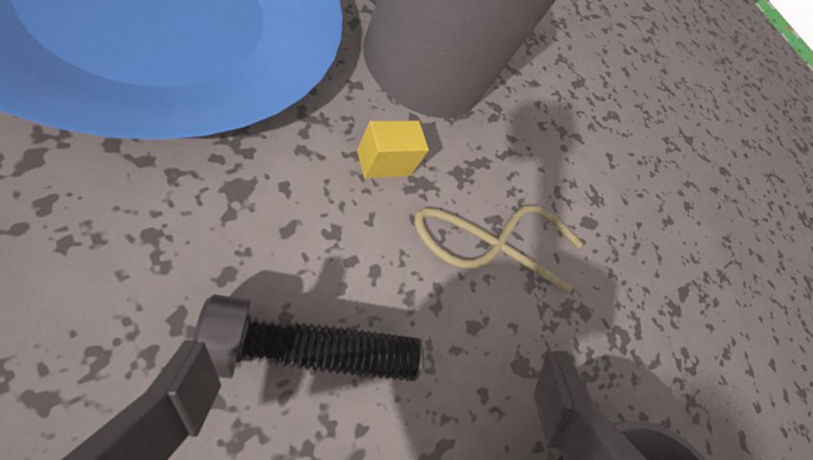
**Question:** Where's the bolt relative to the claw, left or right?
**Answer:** left

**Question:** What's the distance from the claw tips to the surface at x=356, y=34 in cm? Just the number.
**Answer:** 23.4

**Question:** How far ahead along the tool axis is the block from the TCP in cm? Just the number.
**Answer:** 12.2

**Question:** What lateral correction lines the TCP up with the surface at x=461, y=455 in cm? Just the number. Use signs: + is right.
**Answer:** +3.5

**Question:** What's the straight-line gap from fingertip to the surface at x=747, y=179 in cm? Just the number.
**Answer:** 43.6

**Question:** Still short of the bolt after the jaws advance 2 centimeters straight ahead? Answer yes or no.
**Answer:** Yes

